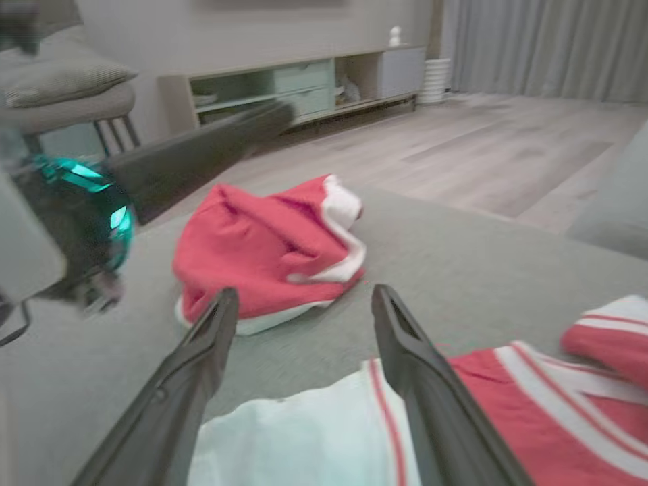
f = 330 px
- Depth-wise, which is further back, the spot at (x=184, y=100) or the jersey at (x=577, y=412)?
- the spot at (x=184, y=100)
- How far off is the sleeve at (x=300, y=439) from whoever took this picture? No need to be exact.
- 162 millimeters
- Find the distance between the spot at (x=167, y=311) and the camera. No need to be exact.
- 278 millimeters
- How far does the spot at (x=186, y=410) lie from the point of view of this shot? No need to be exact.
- 65 millimeters
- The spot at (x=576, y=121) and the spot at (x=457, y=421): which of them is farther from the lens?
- the spot at (x=576, y=121)
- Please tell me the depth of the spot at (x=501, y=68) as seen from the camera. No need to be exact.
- 3318 millimeters
